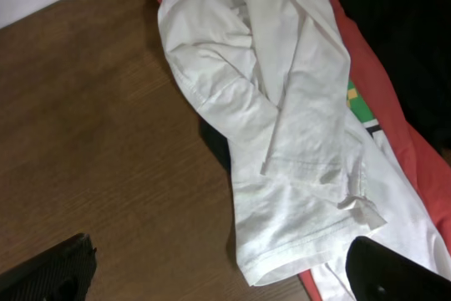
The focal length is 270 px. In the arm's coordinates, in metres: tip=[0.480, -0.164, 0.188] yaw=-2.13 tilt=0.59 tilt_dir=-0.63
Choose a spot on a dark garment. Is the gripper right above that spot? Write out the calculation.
Dark garment: at (426, 34)
Going straight down, the gripper lands at: (212, 211)
Gap right in the image: about 0.239 m
Gap up in the image: about 0.198 m
Image right, in the arm's axes = (cos(yaw), sin(yaw)) = (cos(-2.13), sin(-2.13)) = (-0.531, -0.848)
Image up, in the arm's axes = (-sin(yaw), cos(yaw)) = (0.848, -0.531)
Move = gap right * image right + gap up * image up = 0.239 * (-0.531, -0.848) + 0.198 * (0.848, -0.531) = (0.041, -0.308) m
New position = tip + move = (0.480, -0.164) + (0.041, -0.308) = (0.521, -0.472) m
Distance to move = sqrt(0.041^2 + (-0.308)^2) = 0.311 m
Lined up (within 0.02 m)? 0.311 >= 0.02, so no
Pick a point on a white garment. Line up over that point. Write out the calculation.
White garment: at (257, 55)
Going straight down, the gripper lands at: (212, 211)
Gap right in the image: about 0.042 m
Gap up in the image: about 0.154 m
Image right, in the arm's axes = (cos(yaw), sin(yaw)) = (cos(-2.13), sin(-2.13)) = (-0.531, -0.848)
Image up, in the arm's axes = (-sin(yaw), cos(yaw)) = (0.848, -0.531)
Move = gap right * image right + gap up * image up = 0.042 * (-0.531, -0.848) + 0.154 * (0.848, -0.531) = (0.108, -0.117) m
New position = tip + move = (0.480, -0.164) + (0.108, -0.117) = (0.588, -0.281) m
Distance to move = sqrt(0.108^2 + (-0.117)^2) = 0.159 m
Lined up before moving (within 0.02 m)? 0.159 >= 0.02, so no
